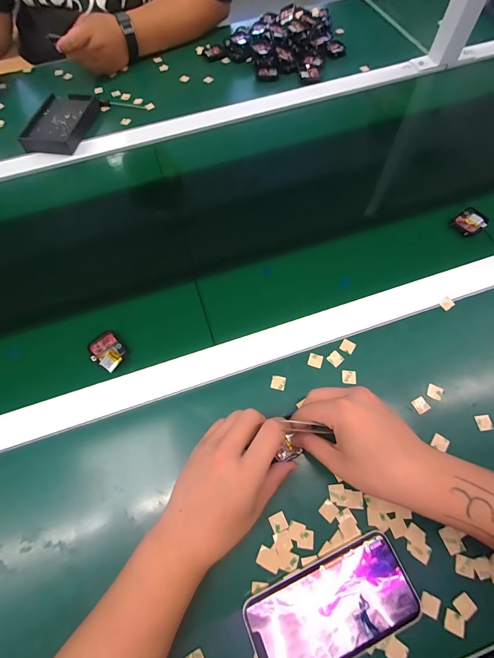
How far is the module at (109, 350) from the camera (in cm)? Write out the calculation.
Opposite edges: (89, 343), (118, 366)
True span ≈ 4.4 cm
Span in pixels = √((118 - 89)² + (366 - 343)²) = 37 px
Focal length ≈ 310 px
Depth = focal length × true span / span in pixels = 310 × 4.4 / 37 = 36.9 cm
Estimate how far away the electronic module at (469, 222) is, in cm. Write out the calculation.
Opposite edges: (457, 232), (481, 213)
True span ≈ 4.4 cm
Span in pixels = √((481 - 457)² + (232 - 213)²) = 31 px
Depth = focal length × true span / span in pixels = 310 × 4.4 / 31 = 44.0 cm
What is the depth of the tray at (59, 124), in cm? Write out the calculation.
Opposite edges: (21, 146), (99, 101)
True span ≈ 15.9 cm
Span in pixels = √((99 - 21)² + (146 - 101)²) = 90 px
Depth = focal length × true span / span in pixels = 310 × 15.9 / 90 = 54.8 cm
